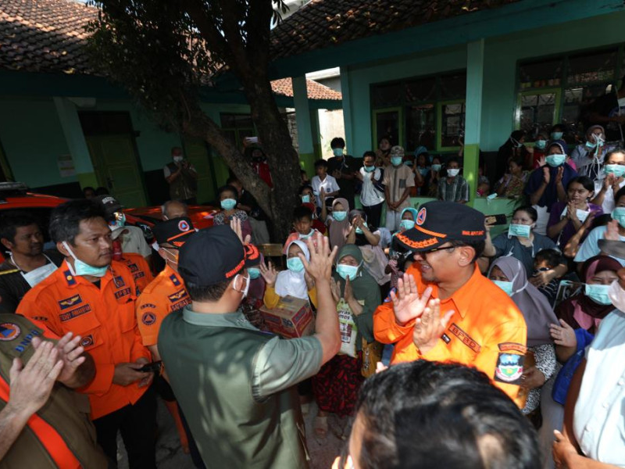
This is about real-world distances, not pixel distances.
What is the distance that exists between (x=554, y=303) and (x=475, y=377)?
285 cm

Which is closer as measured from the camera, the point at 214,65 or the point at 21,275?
the point at 21,275

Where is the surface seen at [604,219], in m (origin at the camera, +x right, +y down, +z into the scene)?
(3.07, -0.16, 3.27)

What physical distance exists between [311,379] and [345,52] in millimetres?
5878

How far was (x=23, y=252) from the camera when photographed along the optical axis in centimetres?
276

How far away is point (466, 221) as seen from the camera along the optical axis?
1.57 m

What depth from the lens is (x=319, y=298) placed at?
1530mm

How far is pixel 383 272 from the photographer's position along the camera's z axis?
3976mm

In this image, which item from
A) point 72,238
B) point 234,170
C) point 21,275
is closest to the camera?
point 72,238

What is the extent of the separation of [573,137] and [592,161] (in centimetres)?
261

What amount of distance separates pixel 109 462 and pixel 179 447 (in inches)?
30.3

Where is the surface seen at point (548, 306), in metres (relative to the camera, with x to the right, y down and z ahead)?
(1.72, 0.52, 2.29)

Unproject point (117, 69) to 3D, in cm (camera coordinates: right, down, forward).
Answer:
(-283, -239, 477)

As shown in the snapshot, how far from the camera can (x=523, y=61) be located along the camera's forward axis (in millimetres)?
7151

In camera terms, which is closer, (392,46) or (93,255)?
(93,255)

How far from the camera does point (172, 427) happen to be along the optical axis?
10.2 feet

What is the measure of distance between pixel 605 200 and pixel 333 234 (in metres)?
3.43

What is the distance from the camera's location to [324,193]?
6.12 metres

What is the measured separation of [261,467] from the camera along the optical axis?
1419mm

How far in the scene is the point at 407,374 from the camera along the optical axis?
761mm

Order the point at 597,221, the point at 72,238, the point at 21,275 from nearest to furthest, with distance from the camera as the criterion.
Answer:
the point at 72,238
the point at 21,275
the point at 597,221

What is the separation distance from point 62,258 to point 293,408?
2.85 metres

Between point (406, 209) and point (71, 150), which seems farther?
point (71, 150)
